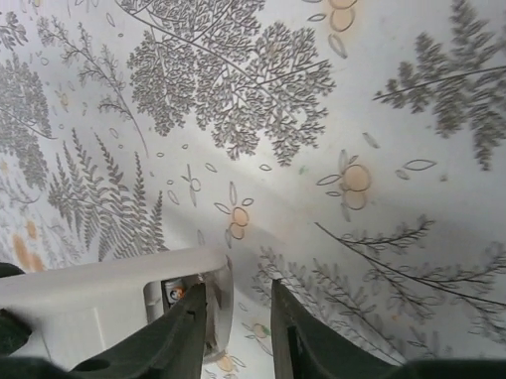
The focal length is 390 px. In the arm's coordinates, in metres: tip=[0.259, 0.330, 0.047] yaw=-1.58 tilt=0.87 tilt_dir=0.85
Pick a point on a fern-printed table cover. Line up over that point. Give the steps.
Fern-printed table cover: at (359, 146)
Going straight down, the gripper lands at: (287, 267)
Error right in the picture ≈ 0.029 m
Error up in the picture ≈ 0.054 m
Picture right, in the arm's axes = (cos(yaw), sin(yaw)) = (cos(-1.58), sin(-1.58)) = (-0.009, -1.000)
Picture up, in the arm's axes = (-sin(yaw), cos(yaw)) = (1.000, -0.009)
Move = error right × picture right + error up × picture up = 0.029 × (-0.009, -1.000) + 0.054 × (1.000, -0.009) = (0.054, -0.029) m
New position = tip + move = (0.259, 0.330) + (0.054, -0.029) = (0.313, 0.301) m
Distance to move = √(0.054² + (-0.029)²) = 0.061 m
Lined up before moving (within 0.02 m)? 0.061 ≥ 0.02, so no
